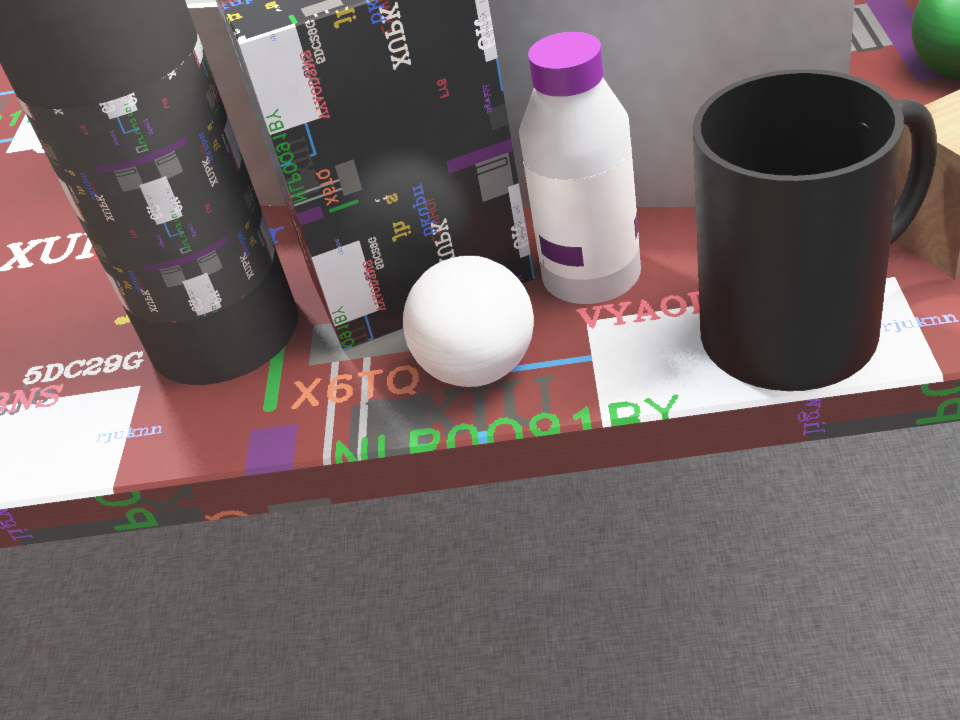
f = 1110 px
1. So how far is the mug near 802,232 from the bottle near 579,173?
[a] 11 cm
[b] 20 cm
a
2. From the ball near 468,321, how far is the spot at 491,497?
[a] 229 cm
[b] 983 cm
[c] 474 cm
[d] 111 cm
d
3. Which is nearest the camera out of the bottle near 579,173 and the mug near 802,232?
[a] the mug
[b] the bottle
a
